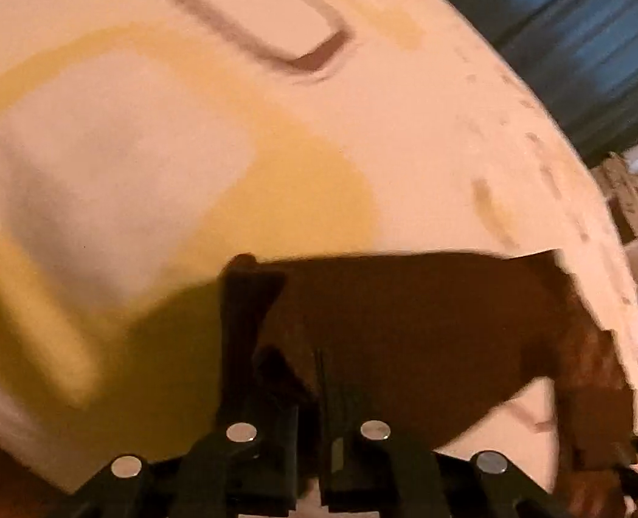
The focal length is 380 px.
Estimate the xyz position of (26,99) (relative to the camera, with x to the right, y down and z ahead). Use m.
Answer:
(-0.133, -0.074, 0.119)

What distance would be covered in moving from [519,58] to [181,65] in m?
3.094

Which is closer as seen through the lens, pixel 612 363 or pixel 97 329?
pixel 97 329

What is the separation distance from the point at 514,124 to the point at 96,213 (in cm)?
79.8

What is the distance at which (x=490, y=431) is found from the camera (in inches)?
8.57

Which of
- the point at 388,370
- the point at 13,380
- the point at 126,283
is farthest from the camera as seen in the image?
the point at 388,370

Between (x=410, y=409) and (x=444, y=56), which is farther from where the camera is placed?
(x=444, y=56)

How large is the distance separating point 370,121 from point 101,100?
20.7 cm

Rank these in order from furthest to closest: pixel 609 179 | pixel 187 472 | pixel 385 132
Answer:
pixel 609 179, pixel 385 132, pixel 187 472

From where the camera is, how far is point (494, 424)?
223 millimetres

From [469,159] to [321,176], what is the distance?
26.0 cm

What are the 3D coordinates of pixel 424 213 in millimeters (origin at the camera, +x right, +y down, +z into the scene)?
(80, -34, 273)

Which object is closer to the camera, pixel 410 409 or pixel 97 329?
pixel 97 329

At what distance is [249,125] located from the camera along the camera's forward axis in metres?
0.200

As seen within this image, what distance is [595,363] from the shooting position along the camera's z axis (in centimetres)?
41.4

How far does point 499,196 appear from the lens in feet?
1.339

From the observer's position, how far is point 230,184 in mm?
174

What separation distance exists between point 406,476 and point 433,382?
0.457 ft

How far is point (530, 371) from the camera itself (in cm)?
26.9

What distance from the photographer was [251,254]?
16.4 cm

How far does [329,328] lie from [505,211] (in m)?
0.331

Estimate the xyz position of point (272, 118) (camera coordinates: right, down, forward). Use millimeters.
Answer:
(-28, -86, 214)

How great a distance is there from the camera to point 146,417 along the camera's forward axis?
0.114 m
